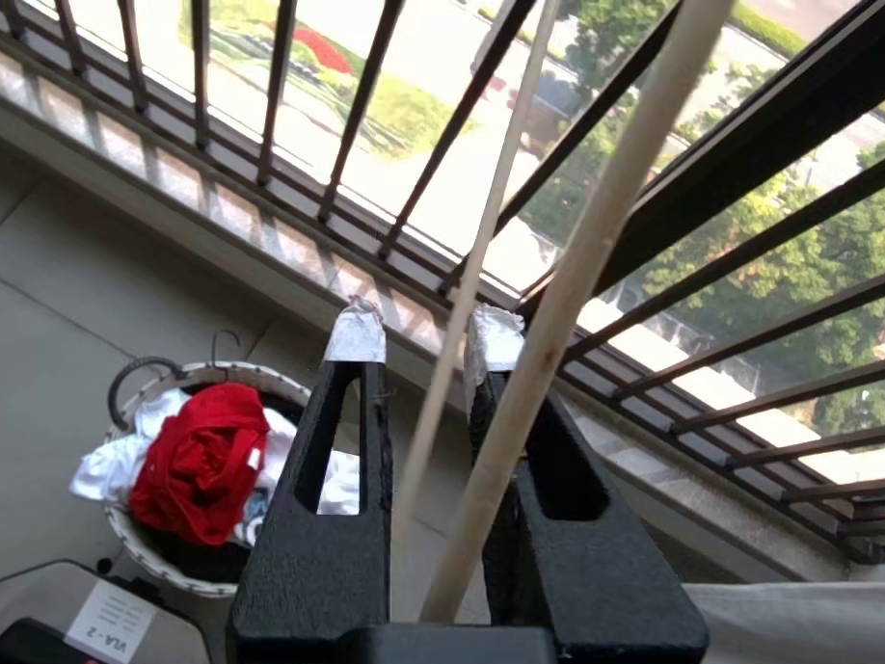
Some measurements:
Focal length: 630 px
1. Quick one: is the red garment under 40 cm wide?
yes
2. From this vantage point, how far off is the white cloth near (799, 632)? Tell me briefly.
Measured from the camera, the white cloth near (799, 632) is 59.9 cm away.
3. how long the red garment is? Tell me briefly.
Along its longest axis, the red garment measures 21.8 cm.
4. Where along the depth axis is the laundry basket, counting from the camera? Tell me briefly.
The estimated depth of the laundry basket from the camera is 98.8 cm.
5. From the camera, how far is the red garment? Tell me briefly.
The distance from the camera to the red garment is 83.7 cm.
